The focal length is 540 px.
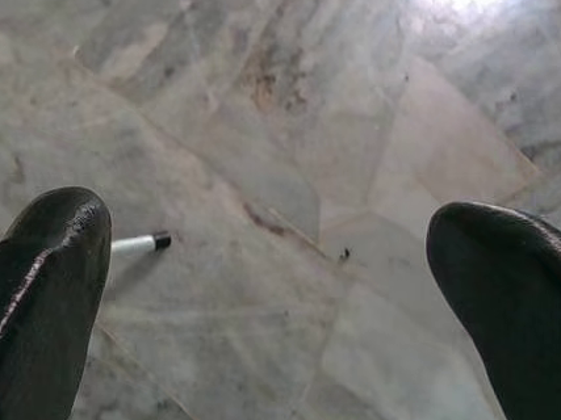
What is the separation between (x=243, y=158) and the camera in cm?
89.8

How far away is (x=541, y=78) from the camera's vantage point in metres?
1.084

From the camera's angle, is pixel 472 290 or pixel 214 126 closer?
pixel 472 290

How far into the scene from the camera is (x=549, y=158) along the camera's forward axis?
0.982 meters

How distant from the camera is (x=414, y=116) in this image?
0.990m

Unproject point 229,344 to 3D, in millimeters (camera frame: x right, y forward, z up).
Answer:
(-72, 744, -188)

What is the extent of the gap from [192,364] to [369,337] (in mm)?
254

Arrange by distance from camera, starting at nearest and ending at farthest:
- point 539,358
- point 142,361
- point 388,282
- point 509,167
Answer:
point 539,358 < point 142,361 < point 388,282 < point 509,167

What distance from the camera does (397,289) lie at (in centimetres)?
81.7

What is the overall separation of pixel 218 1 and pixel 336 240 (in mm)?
578

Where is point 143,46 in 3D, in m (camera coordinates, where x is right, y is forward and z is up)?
(-0.263, 0.998, 0.314)

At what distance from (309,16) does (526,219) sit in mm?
1083

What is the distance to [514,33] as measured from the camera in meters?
1.145

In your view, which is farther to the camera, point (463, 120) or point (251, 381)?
point (463, 120)

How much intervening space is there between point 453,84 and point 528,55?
20.3 cm

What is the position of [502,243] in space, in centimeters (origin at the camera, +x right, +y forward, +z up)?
(3.5, 8.6, -0.5)

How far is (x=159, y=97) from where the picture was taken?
3.081 ft

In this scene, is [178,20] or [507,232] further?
[178,20]

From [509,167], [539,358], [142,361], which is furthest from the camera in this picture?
[509,167]

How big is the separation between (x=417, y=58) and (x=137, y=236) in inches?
26.12

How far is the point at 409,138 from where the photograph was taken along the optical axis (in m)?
0.963

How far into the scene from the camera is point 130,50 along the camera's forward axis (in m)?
0.988

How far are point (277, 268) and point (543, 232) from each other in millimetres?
732
